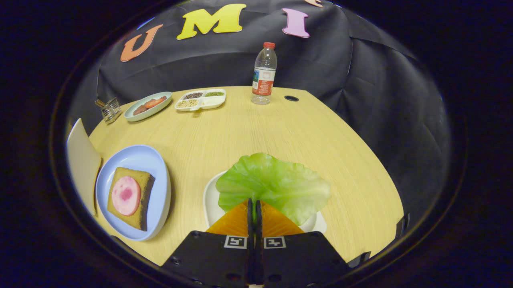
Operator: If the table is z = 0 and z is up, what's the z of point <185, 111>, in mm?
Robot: 0 mm.
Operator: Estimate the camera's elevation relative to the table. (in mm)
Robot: 180 mm.
